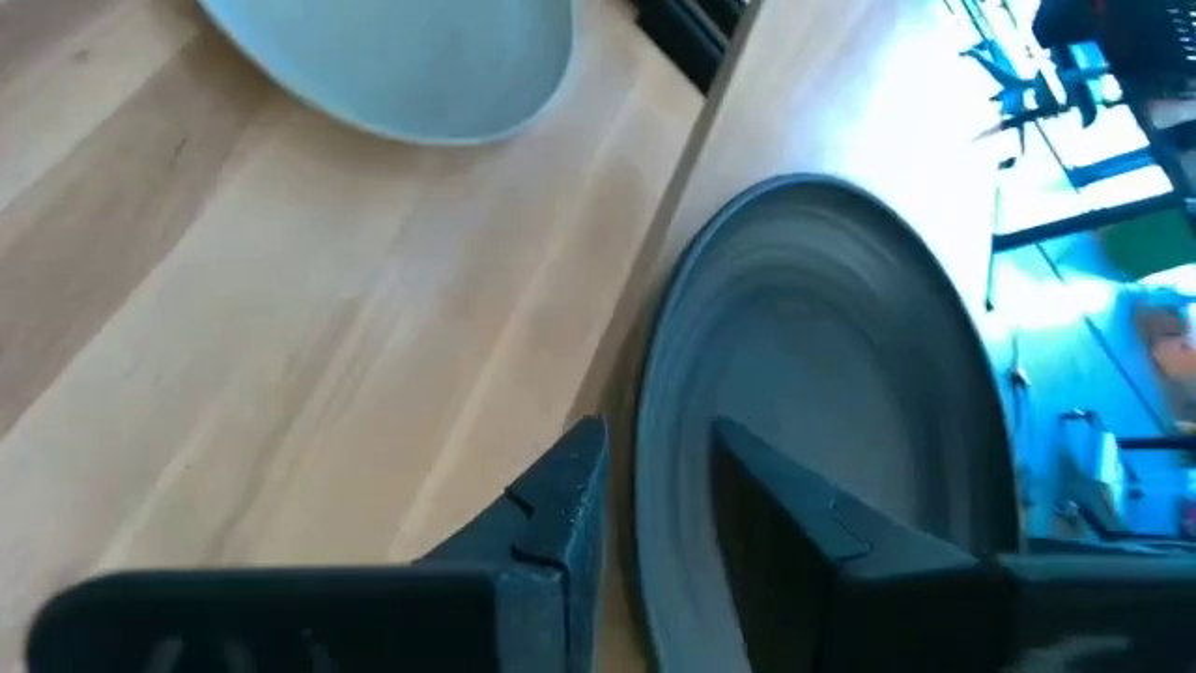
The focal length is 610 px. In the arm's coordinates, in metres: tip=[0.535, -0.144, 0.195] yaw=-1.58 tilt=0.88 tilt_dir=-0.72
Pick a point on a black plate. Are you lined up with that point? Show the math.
Black plate: pixel (815, 339)
Going straight down, the gripper lands at: (351, 473)
Offset right in the image ≈ 0.108 m
Offset up in the image ≈ 0.045 m
Image right, in the arm's axes = (cos(yaw), sin(yaw)) = (cos(-1.58), sin(-1.58)) = (-0.009, -1.000)
Image up, in the arm's axes = (-sin(yaw), cos(yaw)) = (1.000, -0.009)
Move = offset right * image right + offset up * image up = 0.108 * (-0.009, -1.000) + 0.045 * (1.000, -0.009) = (0.044, -0.108) m
New position = tip + move = (0.535, -0.144) + (0.044, -0.108) = (0.579, -0.252) m
Length of the move = sqrt(0.044^2 + (-0.108)^2) = 0.117 m
Lined up (within 0.02 m)? 0.117 >= 0.02, so no
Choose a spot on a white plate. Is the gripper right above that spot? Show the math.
White plate: pixel (434, 71)
Going straight down, the gripper lands at: (351, 473)
Offset right in the image ≈ 0.015 m
Offset up in the image ≈ 0.204 m
Image right, in the arm's axes = (cos(yaw), sin(yaw)) = (cos(-1.58), sin(-1.58)) = (-0.009, -1.000)
Image up, in the arm's axes = (-sin(yaw), cos(yaw)) = (1.000, -0.009)
Move = offset right * image right + offset up * image up = 0.015 * (-0.009, -1.000) + 0.204 * (1.000, -0.009) = (0.204, -0.017) m
New position = tip + move = (0.535, -0.144) + (0.204, -0.017) = (0.739, -0.161) m
Length of the move = sqrt(0.204^2 + (-0.017)^2) = 0.205 m
Lined up (within 0.02 m)? 0.205 >= 0.02, so no
